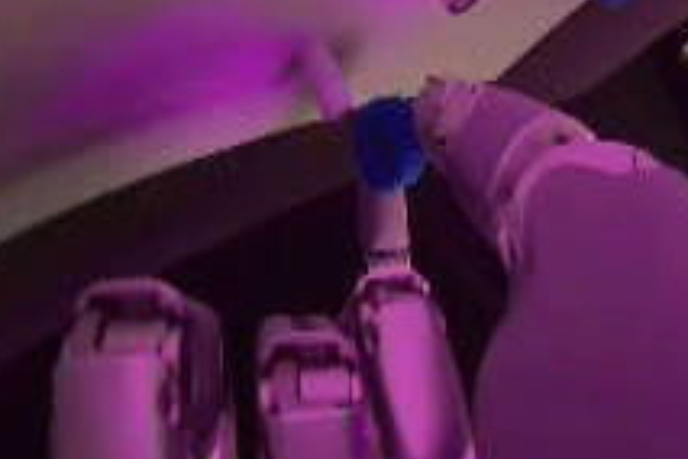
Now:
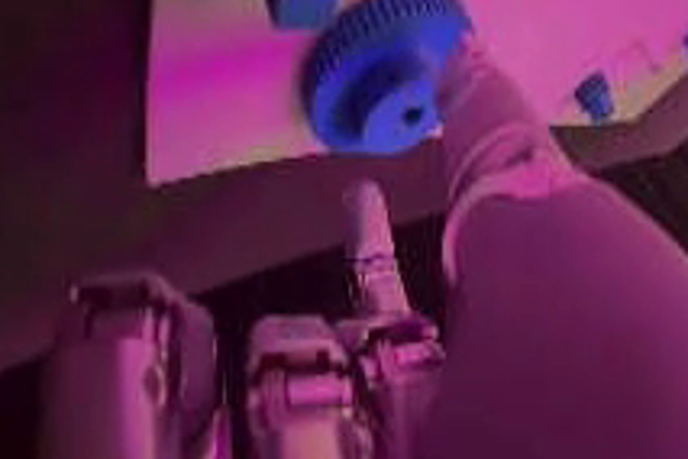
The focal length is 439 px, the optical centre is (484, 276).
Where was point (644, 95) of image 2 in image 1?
[500, 39]
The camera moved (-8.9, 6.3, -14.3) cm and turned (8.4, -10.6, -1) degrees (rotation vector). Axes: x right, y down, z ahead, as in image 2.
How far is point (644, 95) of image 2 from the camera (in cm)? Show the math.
In image 1: (500, 39)
Lens distortion: too large to triangulate
Depth ≈ 34.5 cm
